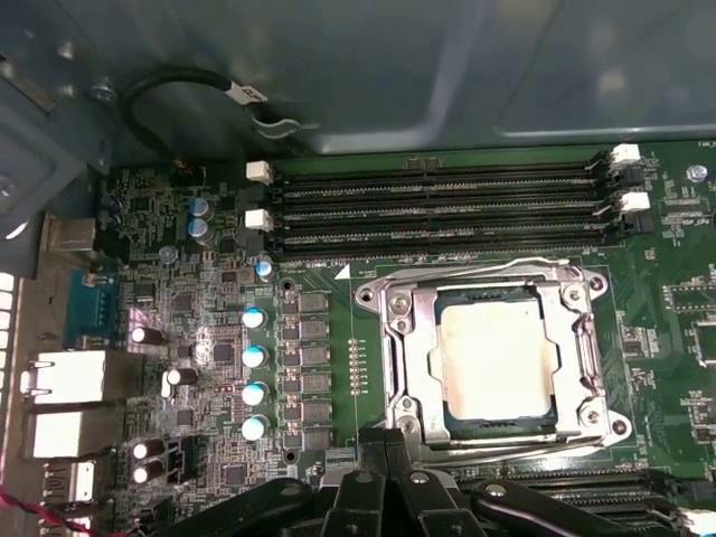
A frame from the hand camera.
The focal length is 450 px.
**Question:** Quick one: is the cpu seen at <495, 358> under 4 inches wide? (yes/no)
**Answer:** Yes

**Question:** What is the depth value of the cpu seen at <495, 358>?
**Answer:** Roughly 167 millimeters

